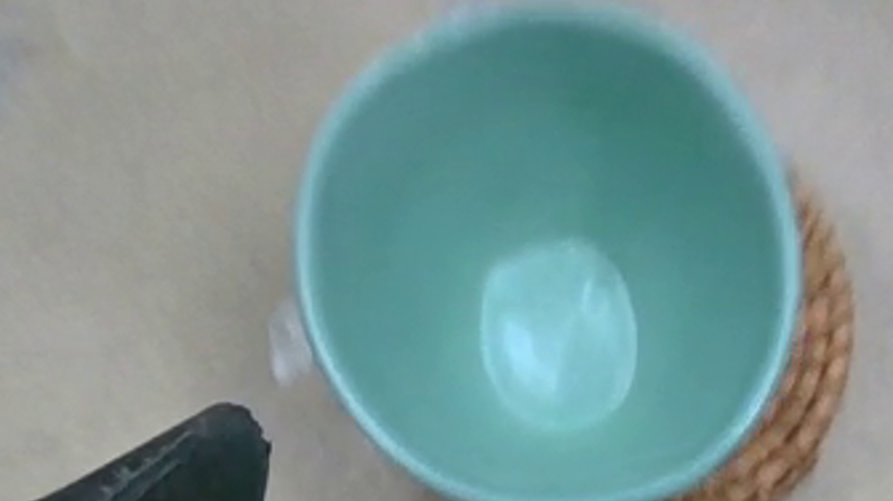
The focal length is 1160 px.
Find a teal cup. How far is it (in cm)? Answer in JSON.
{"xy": [545, 201], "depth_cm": 25.0}
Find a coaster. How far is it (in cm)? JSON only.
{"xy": [774, 459], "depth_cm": 24.9}
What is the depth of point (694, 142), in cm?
22.2
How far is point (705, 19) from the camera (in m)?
0.292
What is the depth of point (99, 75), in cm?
28.3
